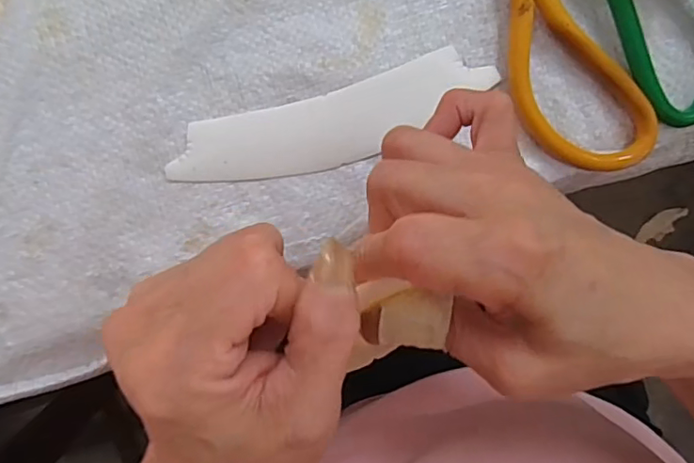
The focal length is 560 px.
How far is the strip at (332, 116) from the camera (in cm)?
26.2
